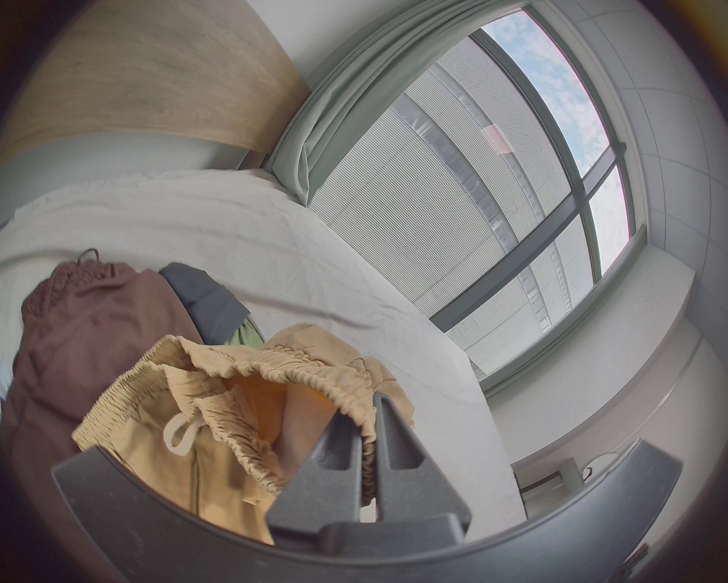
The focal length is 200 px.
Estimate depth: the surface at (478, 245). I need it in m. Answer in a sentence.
The depth of the surface at (478, 245) is 1.232 m.

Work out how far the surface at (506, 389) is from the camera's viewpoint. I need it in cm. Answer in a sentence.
The surface at (506, 389) appears at a camera distance of 157.4 cm.

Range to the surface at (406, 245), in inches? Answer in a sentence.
The surface at (406, 245) lies at roughly 47.6 in from the camera.

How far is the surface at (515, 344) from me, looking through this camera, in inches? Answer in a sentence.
The distance from the camera to the surface at (515, 344) is 63.7 in.

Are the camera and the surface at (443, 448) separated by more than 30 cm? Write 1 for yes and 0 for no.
1

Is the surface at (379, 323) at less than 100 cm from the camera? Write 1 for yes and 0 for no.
1

